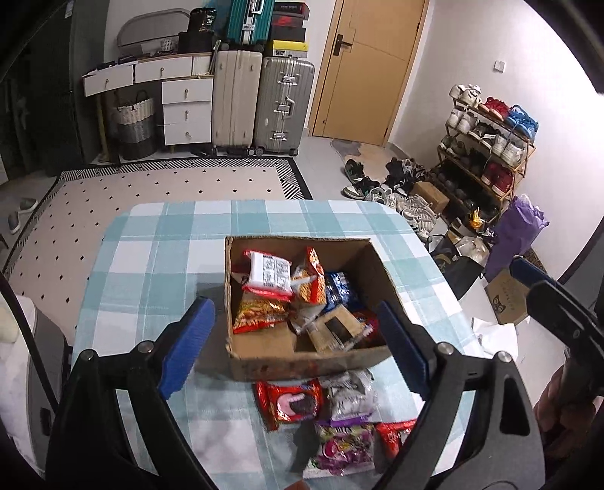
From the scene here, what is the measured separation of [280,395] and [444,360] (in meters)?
0.229

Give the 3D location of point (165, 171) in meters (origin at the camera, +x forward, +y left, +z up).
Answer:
(1.342, 0.883, 0.488)

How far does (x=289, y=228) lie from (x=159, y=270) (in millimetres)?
264

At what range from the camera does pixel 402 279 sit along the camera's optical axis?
0.432 m

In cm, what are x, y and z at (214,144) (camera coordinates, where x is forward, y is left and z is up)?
(155.7, 61.3, 74.0)

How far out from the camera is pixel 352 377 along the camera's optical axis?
252 millimetres

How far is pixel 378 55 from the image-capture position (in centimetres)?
174.7

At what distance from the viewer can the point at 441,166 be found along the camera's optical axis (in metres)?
1.813

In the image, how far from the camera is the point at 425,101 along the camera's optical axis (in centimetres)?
202.7

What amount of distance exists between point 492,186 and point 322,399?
186.1 cm

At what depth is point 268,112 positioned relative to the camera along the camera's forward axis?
1472mm

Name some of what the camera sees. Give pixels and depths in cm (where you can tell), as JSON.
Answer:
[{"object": "teal checked table", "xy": [151, 257], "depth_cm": 36.1}, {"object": "open cardboard box", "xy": [302, 363], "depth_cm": 20.2}, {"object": "wooden door", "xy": [370, 65], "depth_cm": 181.8}, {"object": "dotted rug", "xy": [170, 184], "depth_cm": 125.1}, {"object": "shoe rack", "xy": [487, 139]}]

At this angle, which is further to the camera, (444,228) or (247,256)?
(444,228)

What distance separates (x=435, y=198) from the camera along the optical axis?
1.535 meters

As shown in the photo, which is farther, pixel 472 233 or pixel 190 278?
pixel 472 233

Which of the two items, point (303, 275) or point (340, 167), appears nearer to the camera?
point (303, 275)

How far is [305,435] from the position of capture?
21.7 centimetres

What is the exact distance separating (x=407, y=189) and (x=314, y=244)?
1.714 m
